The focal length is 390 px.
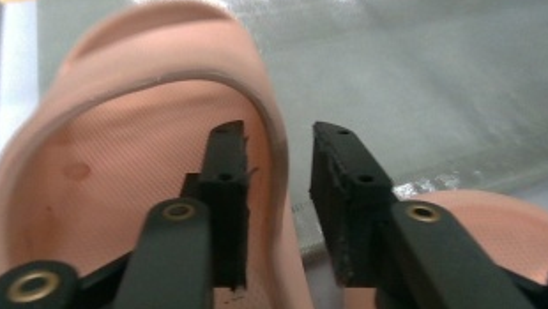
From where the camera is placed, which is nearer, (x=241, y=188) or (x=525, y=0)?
(x=241, y=188)

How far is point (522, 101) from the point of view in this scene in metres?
0.232

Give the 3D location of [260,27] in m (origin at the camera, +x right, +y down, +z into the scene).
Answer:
(-0.009, -0.085, 0.256)

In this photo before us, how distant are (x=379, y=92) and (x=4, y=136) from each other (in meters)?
0.205

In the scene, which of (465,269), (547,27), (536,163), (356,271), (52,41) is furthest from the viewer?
(547,27)

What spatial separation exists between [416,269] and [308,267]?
10.5 cm

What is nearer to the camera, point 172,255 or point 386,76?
point 172,255

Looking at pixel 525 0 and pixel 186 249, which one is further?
pixel 525 0

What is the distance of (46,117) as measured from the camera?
93 millimetres

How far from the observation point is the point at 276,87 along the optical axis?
22.5 cm

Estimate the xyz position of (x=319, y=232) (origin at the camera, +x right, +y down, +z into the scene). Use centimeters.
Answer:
(1.9, 3.4, 16.8)

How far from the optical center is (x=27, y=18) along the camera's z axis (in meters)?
0.244

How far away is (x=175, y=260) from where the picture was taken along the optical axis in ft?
0.202

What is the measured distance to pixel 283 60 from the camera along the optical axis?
0.783 feet

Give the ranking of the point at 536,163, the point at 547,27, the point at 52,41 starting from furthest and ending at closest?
the point at 547,27
the point at 52,41
the point at 536,163

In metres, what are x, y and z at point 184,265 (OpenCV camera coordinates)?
(-0.014, 0.018, 0.061)

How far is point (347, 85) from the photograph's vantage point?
0.230 metres

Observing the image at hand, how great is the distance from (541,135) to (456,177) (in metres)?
0.064

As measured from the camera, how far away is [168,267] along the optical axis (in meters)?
0.060

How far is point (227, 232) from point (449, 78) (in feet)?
0.681

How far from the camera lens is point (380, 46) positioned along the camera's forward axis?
0.254 meters
